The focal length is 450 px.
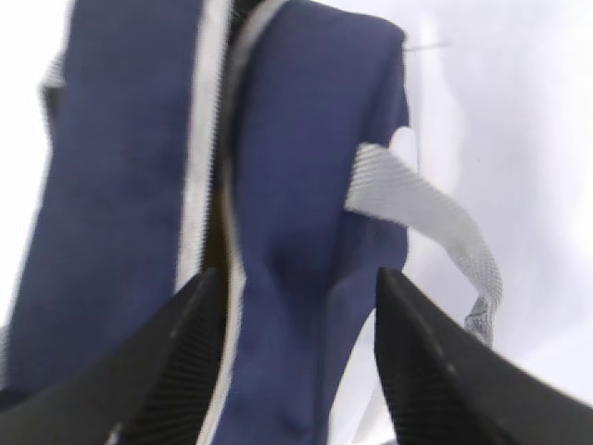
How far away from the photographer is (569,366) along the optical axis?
321mm

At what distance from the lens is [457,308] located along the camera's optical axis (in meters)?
0.336

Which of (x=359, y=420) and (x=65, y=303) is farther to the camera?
(x=359, y=420)

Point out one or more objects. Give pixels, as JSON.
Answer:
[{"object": "bag", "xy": [306, 139]}, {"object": "grey handle", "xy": [426, 213]}]

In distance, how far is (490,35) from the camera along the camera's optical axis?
346 millimetres

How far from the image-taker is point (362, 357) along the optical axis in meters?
0.340

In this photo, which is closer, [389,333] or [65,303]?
[389,333]

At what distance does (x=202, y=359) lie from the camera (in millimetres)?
102

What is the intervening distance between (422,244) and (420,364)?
10.56 inches

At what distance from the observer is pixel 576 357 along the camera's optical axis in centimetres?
32.1

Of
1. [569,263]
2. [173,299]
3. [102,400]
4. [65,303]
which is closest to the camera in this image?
[102,400]

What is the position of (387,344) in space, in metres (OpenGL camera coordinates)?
(0.021, -0.032, -0.106)

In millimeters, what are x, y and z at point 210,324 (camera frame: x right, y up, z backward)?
(-21, -28, -109)

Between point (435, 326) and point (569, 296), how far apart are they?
291 millimetres

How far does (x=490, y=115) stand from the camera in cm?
34.2

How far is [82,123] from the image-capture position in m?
0.144

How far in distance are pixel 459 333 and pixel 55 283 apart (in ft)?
0.396
